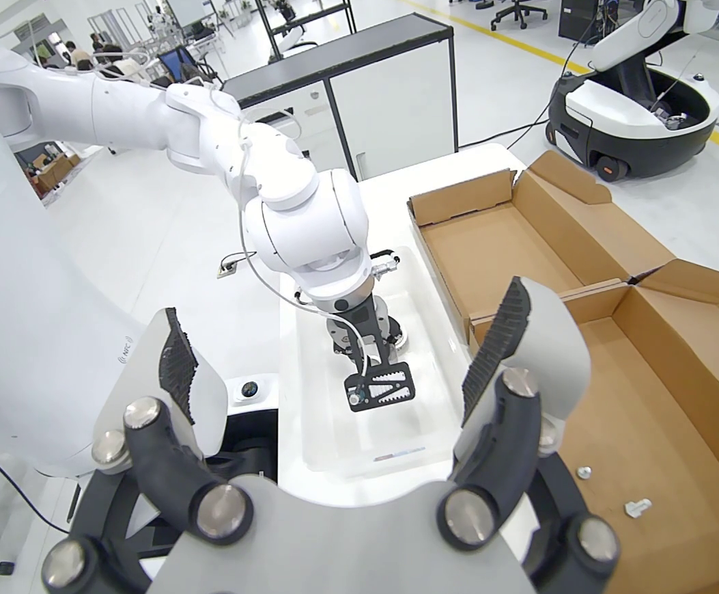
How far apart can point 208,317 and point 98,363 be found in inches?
54.93

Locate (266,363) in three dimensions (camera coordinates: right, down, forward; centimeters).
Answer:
(-40.4, 28.1, 139.5)

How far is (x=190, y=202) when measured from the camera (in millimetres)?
2609

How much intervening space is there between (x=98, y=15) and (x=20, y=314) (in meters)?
6.662

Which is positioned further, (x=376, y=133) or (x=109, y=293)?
(x=109, y=293)

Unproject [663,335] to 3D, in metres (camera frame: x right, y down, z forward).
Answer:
(0.364, 0.047, 0.382)

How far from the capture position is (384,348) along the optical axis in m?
0.353

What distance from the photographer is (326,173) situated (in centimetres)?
29.2

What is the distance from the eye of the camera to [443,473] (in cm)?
39.2

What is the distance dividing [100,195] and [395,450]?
14.075ft

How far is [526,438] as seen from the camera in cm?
7.1

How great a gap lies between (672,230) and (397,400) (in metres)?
1.734

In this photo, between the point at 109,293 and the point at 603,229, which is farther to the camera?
the point at 109,293

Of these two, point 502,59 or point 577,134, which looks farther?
point 502,59

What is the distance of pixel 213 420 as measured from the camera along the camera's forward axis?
1.710 ft

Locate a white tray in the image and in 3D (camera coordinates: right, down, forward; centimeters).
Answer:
(334, 429), at (-3.7, 18.4, 45.9)

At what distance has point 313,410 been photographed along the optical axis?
1.586 ft

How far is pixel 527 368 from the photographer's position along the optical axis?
83 mm
